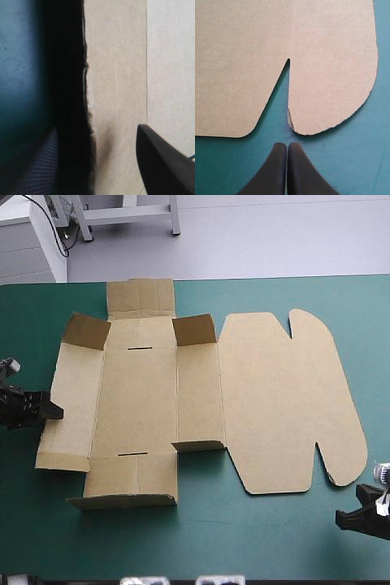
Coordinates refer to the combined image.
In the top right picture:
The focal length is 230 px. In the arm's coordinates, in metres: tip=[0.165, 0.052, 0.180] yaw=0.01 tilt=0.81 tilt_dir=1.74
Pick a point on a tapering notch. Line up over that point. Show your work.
Tapering notch: pixel (283, 96)
Spot straight below the gripper: (301, 178)
Gap right in the picture ~ -0.017 m
Gap up in the picture ~ 0.084 m
Picture right, in the arm's axes = (cos(yaw), sin(yaw)) = (cos(0.01), sin(0.01)) = (1.000, 0.010)
Picture up, in the arm's axes = (-sin(yaw), cos(yaw)) = (-0.010, 1.000)
Move = gap right * picture right + gap up * picture up = -0.017 * (1.000, 0.010) + 0.084 * (-0.010, 1.000) = (-0.018, 0.084) m
Goal = tip + move = (0.165, 0.052) + (-0.018, 0.084) = (0.147, 0.136) m
Length of the move = sqrt((-0.018)**2 + 0.084**2) = 0.086 m
Lined up already (within 0.02 m)? 0.086 >= 0.02, so no
